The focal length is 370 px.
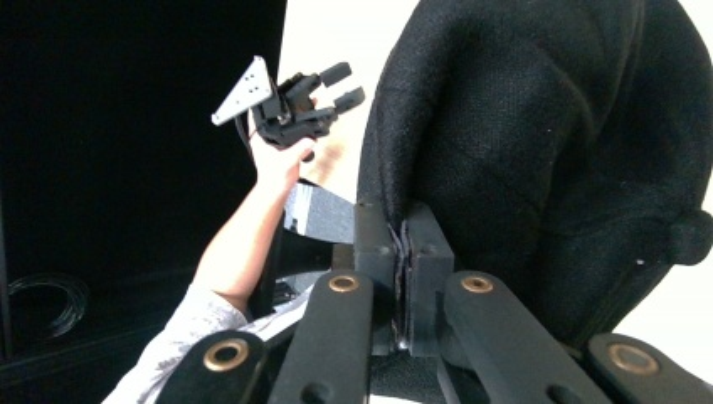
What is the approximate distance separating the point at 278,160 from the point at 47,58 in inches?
34.96

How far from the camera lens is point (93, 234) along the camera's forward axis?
1.165 metres

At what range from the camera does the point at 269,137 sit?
436mm

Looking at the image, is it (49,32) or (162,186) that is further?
(162,186)

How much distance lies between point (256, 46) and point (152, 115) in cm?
41.1

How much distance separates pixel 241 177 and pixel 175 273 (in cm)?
44.9

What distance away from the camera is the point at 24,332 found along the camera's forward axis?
3.644 feet

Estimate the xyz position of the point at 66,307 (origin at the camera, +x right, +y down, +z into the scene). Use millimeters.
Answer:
(-945, 341, 1186)

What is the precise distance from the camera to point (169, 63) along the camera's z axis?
1101 mm

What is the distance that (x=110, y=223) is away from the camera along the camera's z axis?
118.1cm

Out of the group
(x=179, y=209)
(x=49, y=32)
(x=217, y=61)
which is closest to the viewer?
(x=49, y=32)

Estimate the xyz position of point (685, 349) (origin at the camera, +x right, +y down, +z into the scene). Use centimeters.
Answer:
(25.3, 11.2, 27.8)

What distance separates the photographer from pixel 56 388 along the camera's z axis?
3.669 feet

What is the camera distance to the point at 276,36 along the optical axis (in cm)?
127.4

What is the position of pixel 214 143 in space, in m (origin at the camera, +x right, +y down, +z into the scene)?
(-0.498, -0.209, 1.290)

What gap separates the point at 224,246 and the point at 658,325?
1.586 feet

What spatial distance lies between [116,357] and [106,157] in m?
0.670

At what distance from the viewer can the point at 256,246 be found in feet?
1.689

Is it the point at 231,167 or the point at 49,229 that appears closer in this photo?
the point at 49,229

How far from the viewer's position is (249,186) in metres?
1.450

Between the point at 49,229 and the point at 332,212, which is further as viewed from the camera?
the point at 332,212

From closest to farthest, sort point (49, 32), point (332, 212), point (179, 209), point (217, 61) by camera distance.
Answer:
point (49, 32)
point (217, 61)
point (179, 209)
point (332, 212)

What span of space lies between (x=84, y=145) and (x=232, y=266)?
0.851 meters
